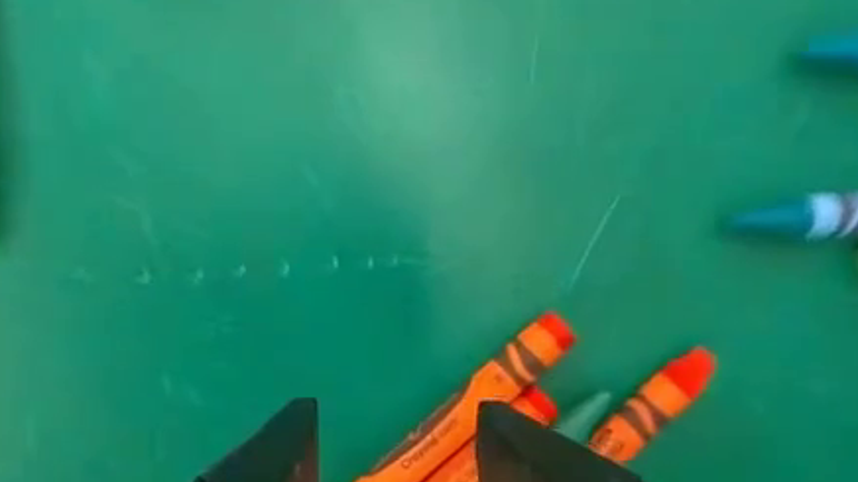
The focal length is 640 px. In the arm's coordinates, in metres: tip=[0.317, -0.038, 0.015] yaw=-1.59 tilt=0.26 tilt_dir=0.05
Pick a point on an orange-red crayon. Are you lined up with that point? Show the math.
Orange-red crayon: at (530, 353)
Spot straight below the gripper: (393, 399)
Error right in the picture ≈ 0.026 m
Error up in the picture ≈ 0.010 m
Picture right, in the arm's axes = (cos(yaw), sin(yaw)) = (cos(-1.59), sin(-1.59)) = (-0.019, -1.000)
Picture up, in the arm's axes = (-sin(yaw), cos(yaw)) = (1.000, -0.019)
Move = error right × picture right + error up × picture up = 0.026 × (-0.019, -1.000) + 0.010 × (1.000, -0.019) = (0.010, -0.026) m
Target = tip + move = (0.317, -0.038) + (0.010, -0.026) = (0.327, -0.064) m
Distance to move = √(0.010² + (-0.026)²) = 0.028 m
Lined up (within 0.02 m)? 0.028 ≥ 0.02, so no
